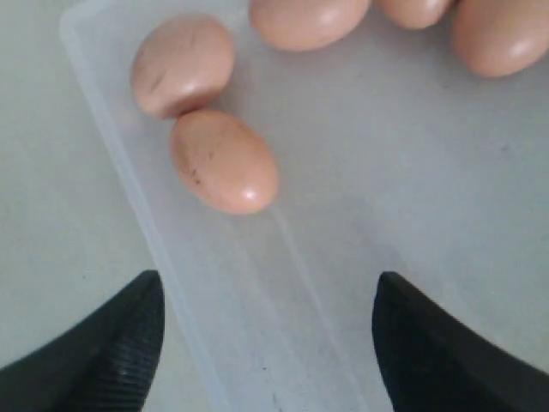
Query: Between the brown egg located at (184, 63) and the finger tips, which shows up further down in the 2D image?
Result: The finger tips
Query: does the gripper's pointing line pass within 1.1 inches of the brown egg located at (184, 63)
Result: Nope
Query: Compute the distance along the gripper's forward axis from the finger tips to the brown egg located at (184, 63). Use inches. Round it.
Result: 4 inches
